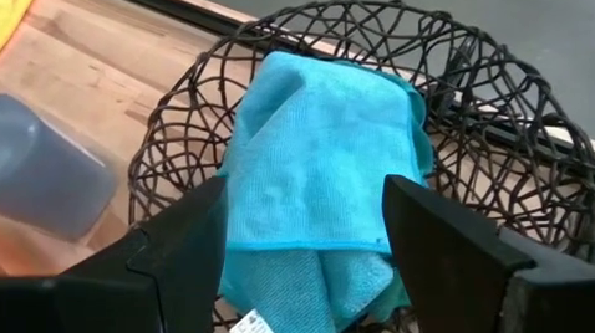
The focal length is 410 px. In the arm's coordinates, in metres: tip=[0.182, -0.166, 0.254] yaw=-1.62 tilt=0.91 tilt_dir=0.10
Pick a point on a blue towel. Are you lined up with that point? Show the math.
Blue towel: at (330, 134)
Where the gripper would land if lowered straight down: (342, 290)
Error right in the image ≈ 0.000 m
Error up in the image ≈ 0.099 m
Image right, in the arm's axes = (cos(yaw), sin(yaw)) = (cos(-1.62), sin(-1.62)) = (-0.049, -0.999)
Image up, in the arm's axes = (-sin(yaw), cos(yaw)) = (0.999, -0.049)
Move = error right × image right + error up × image up = 0.000 × (-0.049, -0.999) + 0.099 × (0.999, -0.049) = (0.099, -0.005) m
New position = tip + move = (0.182, -0.166) + (0.099, -0.005) = (0.281, -0.171) m
Distance to move = √(0.099² + (-0.005)²) = 0.099 m
Lined up (within 0.02 m)? 0.099 ≥ 0.02, so no
